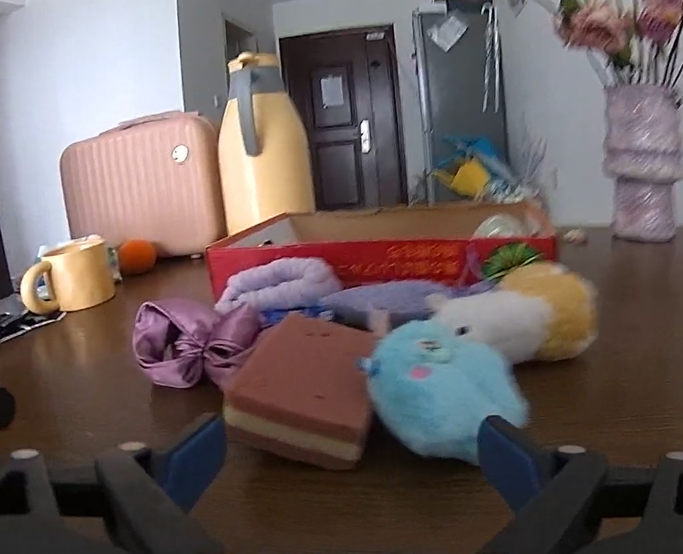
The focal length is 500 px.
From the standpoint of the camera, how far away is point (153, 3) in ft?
8.880

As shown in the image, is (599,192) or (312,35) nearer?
(599,192)

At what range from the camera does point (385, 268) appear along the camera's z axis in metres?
0.437

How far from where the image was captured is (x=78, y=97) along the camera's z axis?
2946 mm

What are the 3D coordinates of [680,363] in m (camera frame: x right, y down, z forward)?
(0.242, 0.059, 0.292)

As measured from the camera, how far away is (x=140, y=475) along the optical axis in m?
0.086

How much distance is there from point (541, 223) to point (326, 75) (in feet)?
15.778

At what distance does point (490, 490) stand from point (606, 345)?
0.635 ft

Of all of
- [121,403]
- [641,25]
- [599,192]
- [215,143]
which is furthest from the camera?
[599,192]

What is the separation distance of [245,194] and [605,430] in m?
0.598

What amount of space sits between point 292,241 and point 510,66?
261.1 cm

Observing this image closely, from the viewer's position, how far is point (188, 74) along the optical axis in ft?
9.688

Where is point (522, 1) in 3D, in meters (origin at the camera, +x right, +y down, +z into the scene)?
(0.870, -1.369, 2.057)

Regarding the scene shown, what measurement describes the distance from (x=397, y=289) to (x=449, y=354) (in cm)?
14.2

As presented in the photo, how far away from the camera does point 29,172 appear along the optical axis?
316.3 cm

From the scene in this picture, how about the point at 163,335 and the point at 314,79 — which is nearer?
the point at 163,335

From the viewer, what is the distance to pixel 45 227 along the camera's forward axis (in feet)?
10.717

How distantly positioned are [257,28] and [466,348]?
4761 millimetres

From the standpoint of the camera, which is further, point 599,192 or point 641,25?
point 599,192

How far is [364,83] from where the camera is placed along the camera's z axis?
4.778 meters

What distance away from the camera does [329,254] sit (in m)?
0.452

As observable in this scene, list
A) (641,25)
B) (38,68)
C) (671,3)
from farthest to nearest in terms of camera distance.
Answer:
(38,68)
(641,25)
(671,3)

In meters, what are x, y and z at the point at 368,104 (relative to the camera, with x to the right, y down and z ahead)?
(0.269, -1.745, 4.823)
